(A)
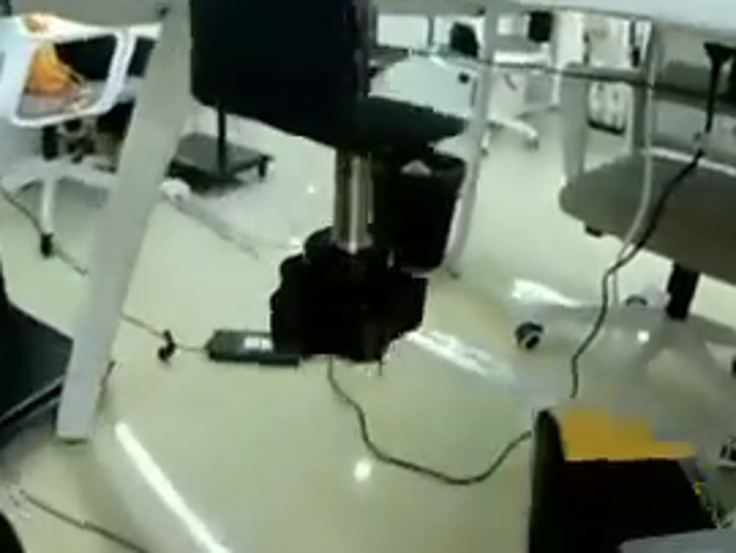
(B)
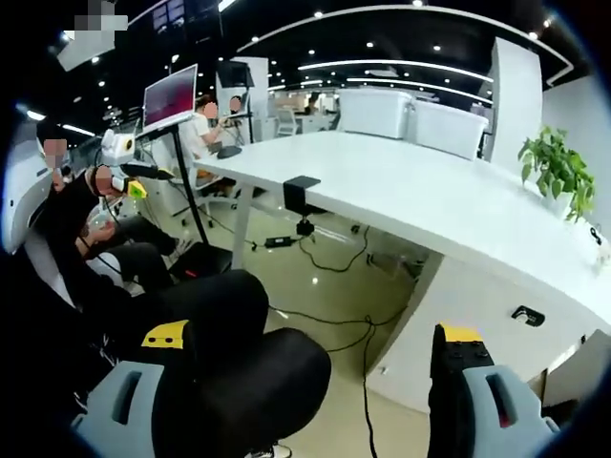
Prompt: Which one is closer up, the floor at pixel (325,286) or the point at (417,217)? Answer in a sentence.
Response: In the depth comparison of the floor at pixel (325,286) and the point at (417,217), the closer one is the point at (417,217).

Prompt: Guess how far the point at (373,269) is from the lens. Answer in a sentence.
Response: Seen from the camera, the point at (373,269) lies at a depth of 47 in.

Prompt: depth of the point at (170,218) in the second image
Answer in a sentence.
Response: The depth at the point at (170,218) in the second image is 68 in.

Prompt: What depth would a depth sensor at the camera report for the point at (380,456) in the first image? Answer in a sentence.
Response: The point at (380,456) in the first image is at a depth of 37 in.

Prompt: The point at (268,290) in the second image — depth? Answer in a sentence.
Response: The point at (268,290) in the second image has a depth from the camera of 42 in.

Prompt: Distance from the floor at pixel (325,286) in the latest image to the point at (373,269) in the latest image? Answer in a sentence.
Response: The floor at pixel (325,286) in the latest image lies at a distance from the point at (373,269) in the latest image of about 13 in.

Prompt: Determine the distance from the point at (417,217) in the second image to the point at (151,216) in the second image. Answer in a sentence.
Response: Taking depth into account, the point at (417,217) in the second image and the point at (151,216) in the second image are 100 in apart.

